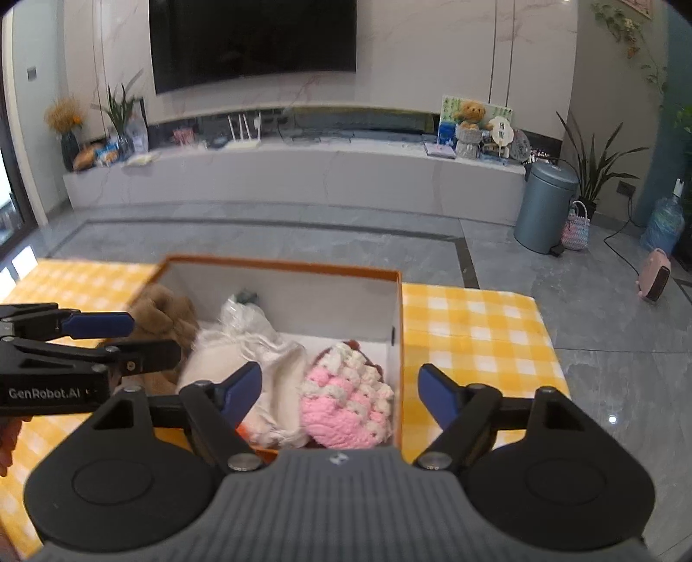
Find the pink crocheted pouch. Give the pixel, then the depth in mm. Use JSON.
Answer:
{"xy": [346, 407], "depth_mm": 244}

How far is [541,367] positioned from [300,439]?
0.339 m

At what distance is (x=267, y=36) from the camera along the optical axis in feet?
3.983

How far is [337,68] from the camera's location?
130.9 centimetres

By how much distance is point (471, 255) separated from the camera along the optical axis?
131.1 cm

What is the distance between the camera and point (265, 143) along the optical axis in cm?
156.9

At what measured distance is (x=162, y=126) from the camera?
1696mm

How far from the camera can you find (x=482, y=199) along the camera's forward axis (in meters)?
1.463

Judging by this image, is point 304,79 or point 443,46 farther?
point 304,79

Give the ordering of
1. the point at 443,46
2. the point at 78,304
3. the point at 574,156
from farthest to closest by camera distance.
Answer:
the point at 574,156
the point at 443,46
the point at 78,304

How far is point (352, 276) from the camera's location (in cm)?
35.1

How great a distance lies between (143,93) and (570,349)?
2629 millimetres

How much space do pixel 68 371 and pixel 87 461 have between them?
0.265 feet

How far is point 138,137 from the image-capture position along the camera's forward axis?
1.693 meters

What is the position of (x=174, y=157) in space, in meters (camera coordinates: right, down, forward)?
(-0.959, -0.765, 1.560)

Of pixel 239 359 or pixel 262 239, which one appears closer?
pixel 239 359

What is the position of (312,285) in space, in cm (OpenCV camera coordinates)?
(-3.4, -0.7, 36.3)

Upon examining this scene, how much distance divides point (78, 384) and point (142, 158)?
6.809ft
